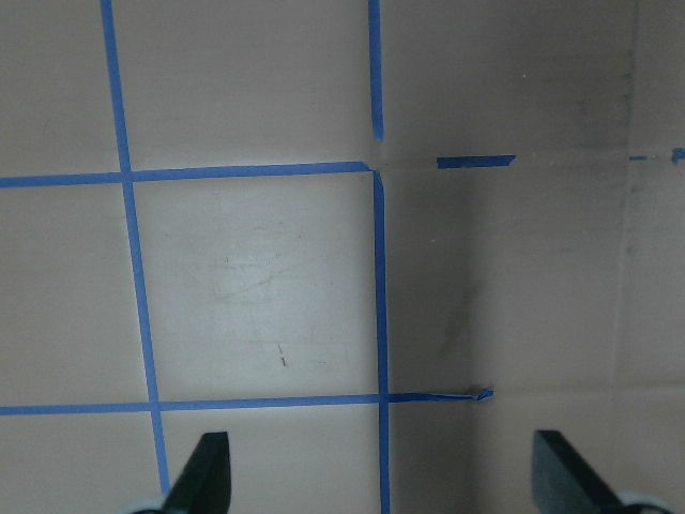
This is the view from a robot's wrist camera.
From where the picture was taken, the spot at pixel (551, 126) is about 46.2 cm away.
From where the picture was taken, the spot at pixel (192, 276) is about 49.2 cm away.
From where the picture was taken, the spot at pixel (112, 77) is about 45.3 cm away.
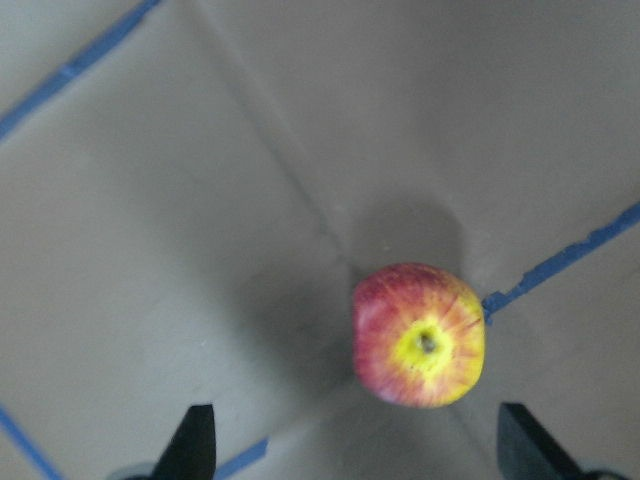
From where the picture was taken, the spot at pixel (238, 237) is about 26.3 cm away.
From where the picture was taken, the spot at pixel (524, 344) is about 27.2 cm away.
From where the picture was taken, the spot at pixel (569, 222) is about 25.9 cm away.
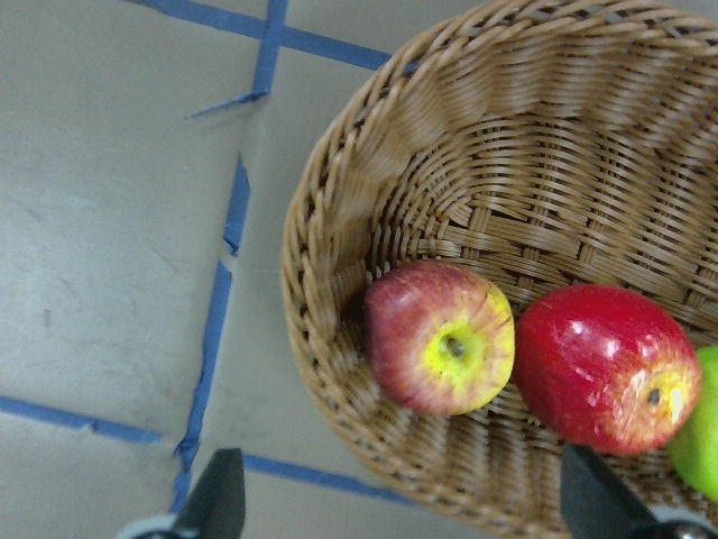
From where the picture was taken, the spot at pixel (555, 267) is about 28.2 cm away.
From where the picture was taken, the spot at pixel (670, 281) is about 28.3 cm away.
From where the picture was taken, the spot at pixel (126, 357) is about 29.5 cm away.
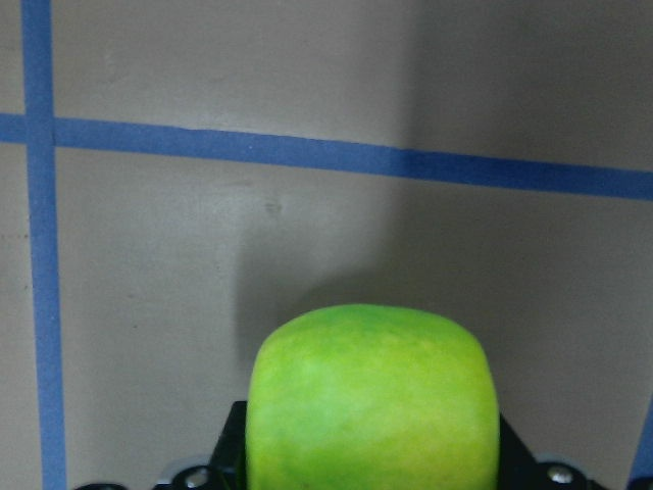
From where the picture was taken, the spot at pixel (615, 380) is about 18.2 cm away.
From where the picture was taken, the spot at pixel (384, 192) is about 16.6 cm away.
From where the picture was taken, the spot at pixel (111, 139) is about 16.2 cm away.
